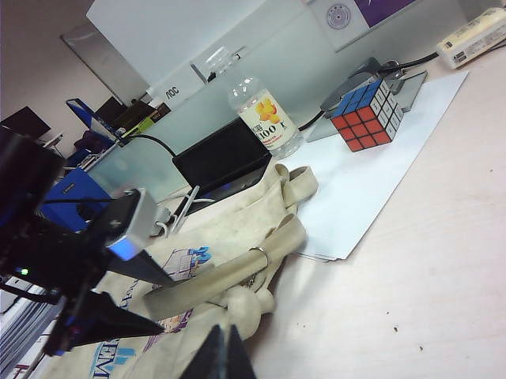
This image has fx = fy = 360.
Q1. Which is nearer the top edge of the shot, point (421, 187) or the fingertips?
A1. point (421, 187)

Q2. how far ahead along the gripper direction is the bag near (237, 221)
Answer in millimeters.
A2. 347

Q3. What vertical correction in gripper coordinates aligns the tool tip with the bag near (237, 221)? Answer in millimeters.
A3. down by 225

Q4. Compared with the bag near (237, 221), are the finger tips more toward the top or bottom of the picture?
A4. bottom

